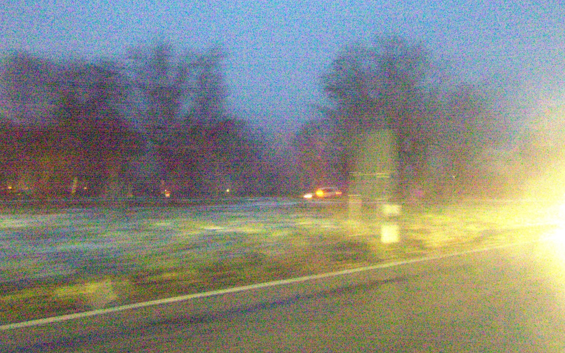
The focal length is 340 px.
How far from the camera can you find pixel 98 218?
11086 mm

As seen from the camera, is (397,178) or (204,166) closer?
(204,166)

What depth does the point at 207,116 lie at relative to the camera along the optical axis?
19687 millimetres

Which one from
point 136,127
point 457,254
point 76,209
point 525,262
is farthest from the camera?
point 136,127

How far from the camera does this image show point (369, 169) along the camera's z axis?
365 inches

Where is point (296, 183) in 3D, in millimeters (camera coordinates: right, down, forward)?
(1072, 544, 27679)

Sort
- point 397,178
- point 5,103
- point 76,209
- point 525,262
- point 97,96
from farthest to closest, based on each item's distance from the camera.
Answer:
point 397,178
point 5,103
point 97,96
point 76,209
point 525,262

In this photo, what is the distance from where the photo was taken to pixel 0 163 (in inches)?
1316

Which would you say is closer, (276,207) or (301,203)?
(276,207)

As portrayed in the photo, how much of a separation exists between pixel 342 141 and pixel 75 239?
1250 centimetres

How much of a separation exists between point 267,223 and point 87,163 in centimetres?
1818

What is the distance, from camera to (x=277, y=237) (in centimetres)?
784

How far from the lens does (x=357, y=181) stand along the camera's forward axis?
9.63 metres

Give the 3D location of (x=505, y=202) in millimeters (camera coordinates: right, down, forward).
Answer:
(14527, 1649, 22762)

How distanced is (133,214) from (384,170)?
372 inches

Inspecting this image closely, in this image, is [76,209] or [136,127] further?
[136,127]

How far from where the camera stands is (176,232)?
27.1ft

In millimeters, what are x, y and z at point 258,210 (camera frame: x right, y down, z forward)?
(-1037, 1404, 14627)

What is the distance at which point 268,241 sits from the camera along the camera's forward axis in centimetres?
753

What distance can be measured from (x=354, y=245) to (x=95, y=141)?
1842 cm

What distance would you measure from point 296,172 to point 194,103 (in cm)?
1114

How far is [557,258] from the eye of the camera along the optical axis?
6905 millimetres

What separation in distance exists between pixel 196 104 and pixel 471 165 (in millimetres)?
20765
